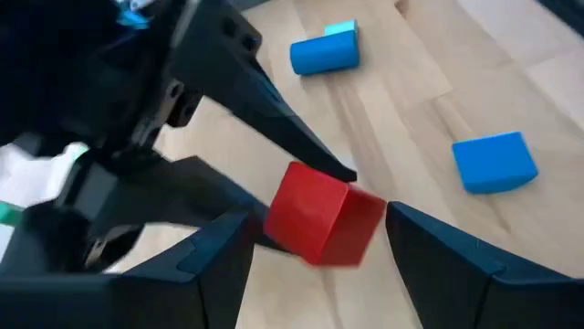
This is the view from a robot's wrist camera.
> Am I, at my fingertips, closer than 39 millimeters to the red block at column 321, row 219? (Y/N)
Y
